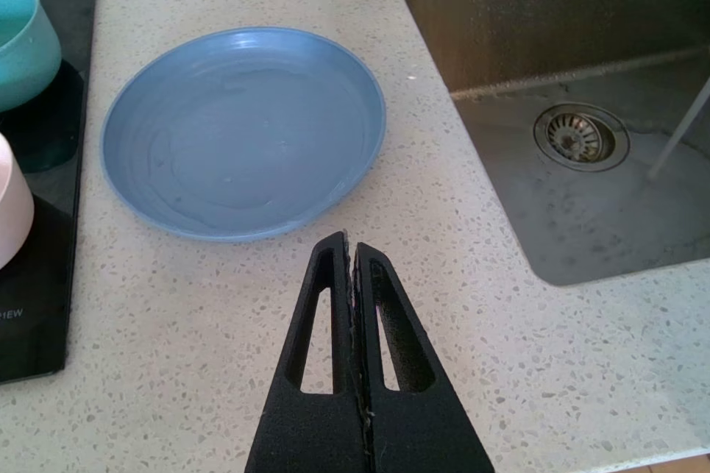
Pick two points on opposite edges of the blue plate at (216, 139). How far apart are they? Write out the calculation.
Physical size ≈ 19.6 cm
Edge pixels: (103, 162), (383, 106)
Apparent size = sqrt((383 - 103)^2 + (162 - 106)^2) = 286 px
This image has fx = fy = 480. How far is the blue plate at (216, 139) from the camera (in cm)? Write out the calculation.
Depth = focal length * physical size / apparent size = 480 * 19.6 / 286 = 32.9 cm
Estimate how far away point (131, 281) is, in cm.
30.5
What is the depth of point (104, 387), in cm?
27.3
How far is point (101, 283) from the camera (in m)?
0.31
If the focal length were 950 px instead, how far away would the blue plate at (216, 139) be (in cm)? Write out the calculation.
Depth = focal length * physical size / apparent size = 950 * 19.6 / 286 = 65.1 cm
